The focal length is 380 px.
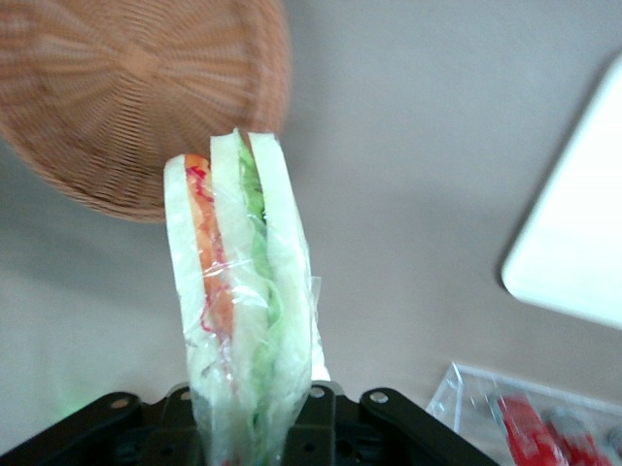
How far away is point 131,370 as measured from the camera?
0.535 metres

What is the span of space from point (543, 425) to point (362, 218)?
328 millimetres

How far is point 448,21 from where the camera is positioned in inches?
13.12

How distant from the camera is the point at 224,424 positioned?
0.111 meters

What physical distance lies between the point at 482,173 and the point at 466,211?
4.2 cm

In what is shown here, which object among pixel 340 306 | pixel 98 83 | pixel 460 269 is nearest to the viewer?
pixel 98 83

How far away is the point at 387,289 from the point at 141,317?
12.68 inches

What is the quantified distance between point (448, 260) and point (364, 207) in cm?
11.5

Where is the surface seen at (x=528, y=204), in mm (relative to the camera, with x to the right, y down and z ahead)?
(224, -35, 392)

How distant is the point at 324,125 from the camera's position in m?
0.378

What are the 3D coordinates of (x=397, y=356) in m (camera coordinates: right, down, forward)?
(0.107, 0.153, 0.485)

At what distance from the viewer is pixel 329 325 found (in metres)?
0.475

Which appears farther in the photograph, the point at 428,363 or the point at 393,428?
the point at 428,363

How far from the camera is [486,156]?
0.377m

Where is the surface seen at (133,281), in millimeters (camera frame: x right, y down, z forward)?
(-227, 54, 474)

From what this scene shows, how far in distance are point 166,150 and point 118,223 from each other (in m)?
0.120

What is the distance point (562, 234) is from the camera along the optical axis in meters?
0.398

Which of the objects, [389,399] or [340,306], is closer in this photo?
[389,399]

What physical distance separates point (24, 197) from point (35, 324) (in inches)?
7.46

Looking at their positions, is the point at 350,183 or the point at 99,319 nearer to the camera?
the point at 350,183

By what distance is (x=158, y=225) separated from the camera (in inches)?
17.30

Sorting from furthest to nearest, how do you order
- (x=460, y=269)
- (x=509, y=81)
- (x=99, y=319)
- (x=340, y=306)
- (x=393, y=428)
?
(x=99, y=319) > (x=340, y=306) > (x=460, y=269) > (x=509, y=81) > (x=393, y=428)

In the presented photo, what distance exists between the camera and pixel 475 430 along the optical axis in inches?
20.59
